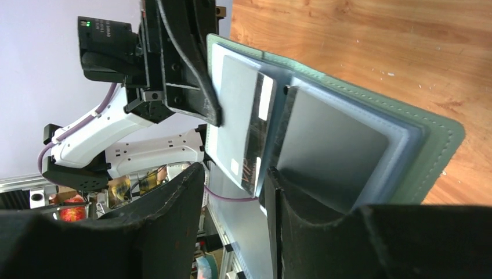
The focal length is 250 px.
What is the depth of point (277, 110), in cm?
13.8
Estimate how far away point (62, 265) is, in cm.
3.8
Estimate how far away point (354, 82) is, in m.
0.35
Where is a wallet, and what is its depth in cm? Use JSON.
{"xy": [359, 146], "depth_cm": 10.3}
